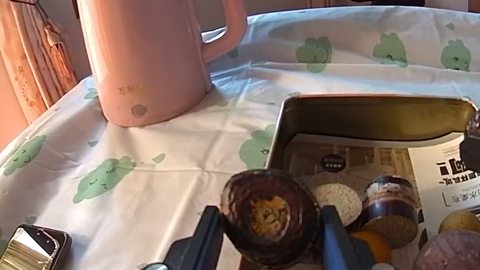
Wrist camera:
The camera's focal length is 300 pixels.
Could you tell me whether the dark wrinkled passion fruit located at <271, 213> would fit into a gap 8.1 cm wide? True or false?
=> true
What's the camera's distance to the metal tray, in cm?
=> 22.6
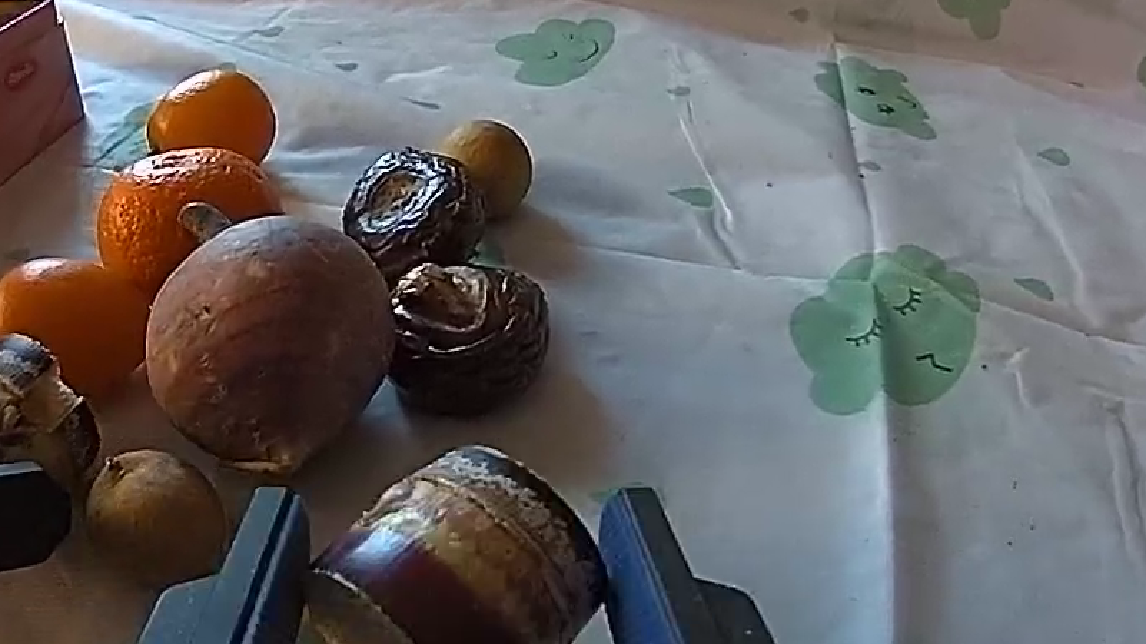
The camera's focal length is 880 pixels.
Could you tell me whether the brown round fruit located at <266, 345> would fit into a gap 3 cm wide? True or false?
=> false
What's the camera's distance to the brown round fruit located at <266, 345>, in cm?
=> 14.6
